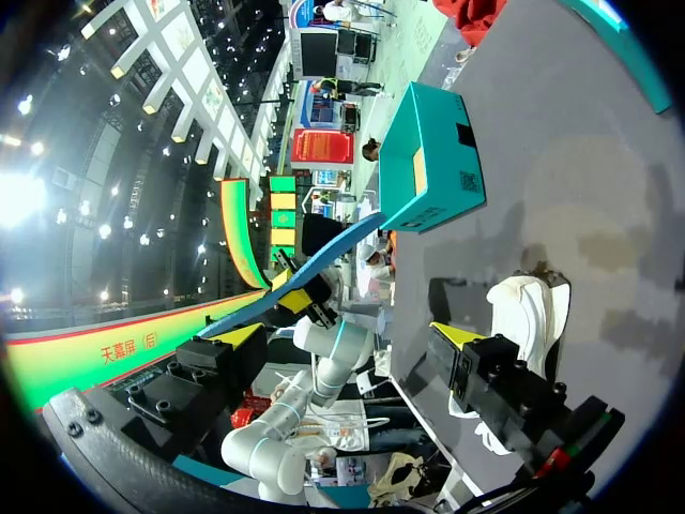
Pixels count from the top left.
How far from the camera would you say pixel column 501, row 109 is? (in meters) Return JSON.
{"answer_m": 0.301}

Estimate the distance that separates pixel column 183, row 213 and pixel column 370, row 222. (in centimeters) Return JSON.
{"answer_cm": 709.2}

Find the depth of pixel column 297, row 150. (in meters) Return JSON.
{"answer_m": 7.265}

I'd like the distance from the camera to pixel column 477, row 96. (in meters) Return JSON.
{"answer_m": 0.363}

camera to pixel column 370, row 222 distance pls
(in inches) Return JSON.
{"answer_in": 9.0}

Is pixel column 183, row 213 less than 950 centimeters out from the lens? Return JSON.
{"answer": true}

